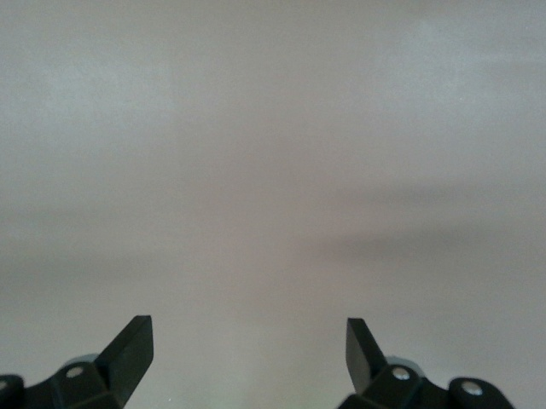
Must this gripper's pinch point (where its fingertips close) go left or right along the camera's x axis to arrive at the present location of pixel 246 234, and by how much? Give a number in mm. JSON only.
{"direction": "left", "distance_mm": 34}

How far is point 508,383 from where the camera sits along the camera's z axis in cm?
61.2

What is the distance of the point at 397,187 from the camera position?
0.518 metres

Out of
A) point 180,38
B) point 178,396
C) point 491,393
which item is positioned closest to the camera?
point 491,393

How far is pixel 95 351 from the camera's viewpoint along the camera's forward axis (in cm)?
57.2

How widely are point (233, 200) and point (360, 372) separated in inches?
16.08

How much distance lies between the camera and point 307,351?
0.584 metres

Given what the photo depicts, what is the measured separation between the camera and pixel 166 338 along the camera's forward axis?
570mm

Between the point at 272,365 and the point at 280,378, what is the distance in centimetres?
3.3

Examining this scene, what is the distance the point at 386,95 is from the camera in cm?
48.4

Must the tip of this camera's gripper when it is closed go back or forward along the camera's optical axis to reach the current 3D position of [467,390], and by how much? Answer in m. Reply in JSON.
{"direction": "back", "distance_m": 0.069}

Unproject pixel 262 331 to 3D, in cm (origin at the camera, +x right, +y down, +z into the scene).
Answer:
(-2.2, 21.9, 57.2)

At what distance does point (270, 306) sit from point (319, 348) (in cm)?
12.2

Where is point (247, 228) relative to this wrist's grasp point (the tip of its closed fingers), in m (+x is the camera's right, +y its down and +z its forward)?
(-0.033, -0.023, 0.363)

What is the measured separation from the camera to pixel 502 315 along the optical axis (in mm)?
578

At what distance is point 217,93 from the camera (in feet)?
1.562

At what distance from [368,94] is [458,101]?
0.138 metres

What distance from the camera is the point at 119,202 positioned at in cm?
51.0

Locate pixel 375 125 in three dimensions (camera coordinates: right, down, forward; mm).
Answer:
(151, -120, 494)

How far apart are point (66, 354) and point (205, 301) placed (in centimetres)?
26.6

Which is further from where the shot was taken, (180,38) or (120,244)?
(120,244)

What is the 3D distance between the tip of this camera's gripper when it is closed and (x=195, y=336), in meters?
0.458

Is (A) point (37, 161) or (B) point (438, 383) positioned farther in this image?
(B) point (438, 383)

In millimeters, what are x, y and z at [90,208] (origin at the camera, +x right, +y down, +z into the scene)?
(-287, 4, 511)

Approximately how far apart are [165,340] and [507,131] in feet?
2.140

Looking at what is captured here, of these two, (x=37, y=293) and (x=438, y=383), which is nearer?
(x=37, y=293)

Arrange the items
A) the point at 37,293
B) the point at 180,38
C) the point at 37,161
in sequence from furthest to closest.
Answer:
the point at 37,293 > the point at 37,161 > the point at 180,38
